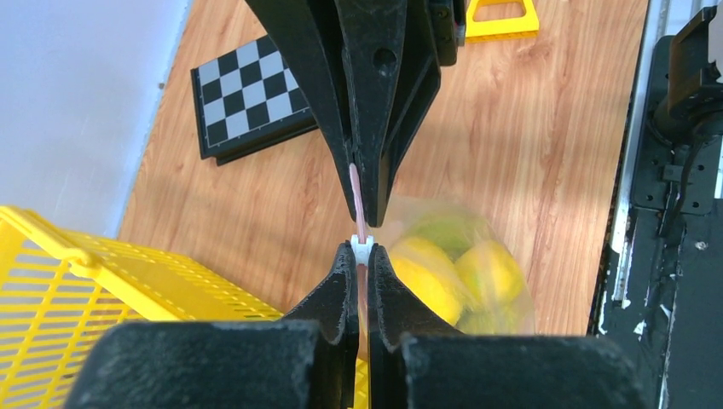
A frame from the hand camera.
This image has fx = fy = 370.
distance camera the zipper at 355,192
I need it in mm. Maybe 158 mm.
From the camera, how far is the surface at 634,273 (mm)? It's roughly 391 mm from the lens.
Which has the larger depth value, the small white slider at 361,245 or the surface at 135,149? The surface at 135,149 is further away.
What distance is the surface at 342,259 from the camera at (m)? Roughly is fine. 0.12 m or so.
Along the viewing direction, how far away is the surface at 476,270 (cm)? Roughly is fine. 33 cm, roughly.
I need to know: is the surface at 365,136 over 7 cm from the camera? yes
